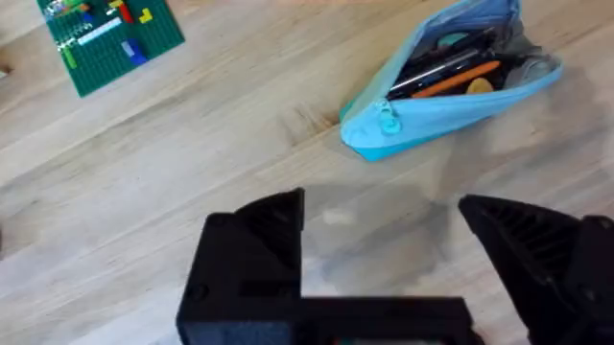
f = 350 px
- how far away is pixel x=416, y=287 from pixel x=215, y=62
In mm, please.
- Roughly 380 mm.
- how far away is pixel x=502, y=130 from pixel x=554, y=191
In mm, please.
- Roughly 93 mm.
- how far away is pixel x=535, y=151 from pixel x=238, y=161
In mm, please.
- Roughly 363 mm.
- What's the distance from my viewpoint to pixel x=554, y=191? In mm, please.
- Its depth is about 414 mm.
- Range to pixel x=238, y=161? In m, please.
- Somewhere near 0.44 m.
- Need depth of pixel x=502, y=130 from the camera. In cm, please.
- Approximately 42 cm.
